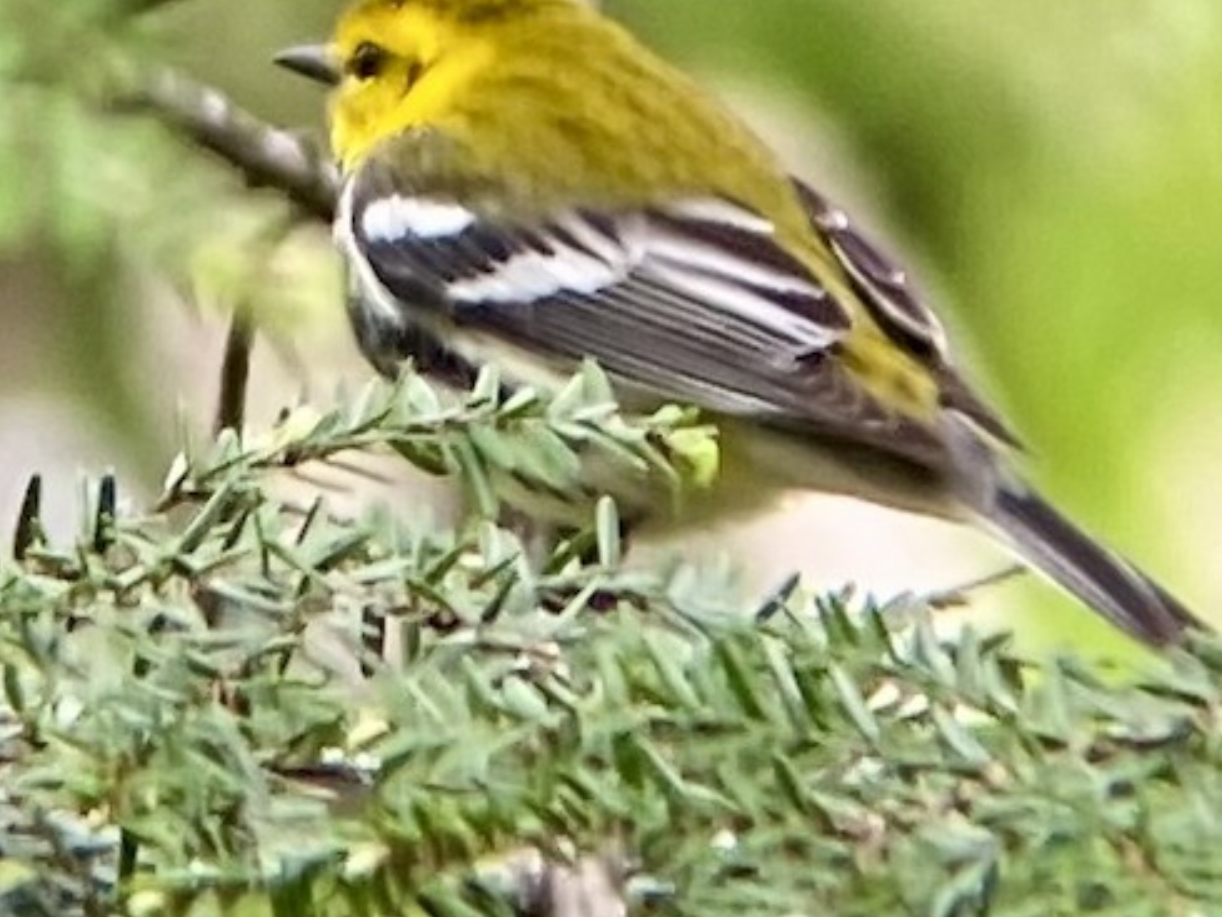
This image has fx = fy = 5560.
<question>Estimate depth: the bird. Report lengths in centimetres.</question>
<answer>59.5</answer>
<question>longest dimension the bird
Report lengths in centimetres.</question>
<answer>11.3</answer>
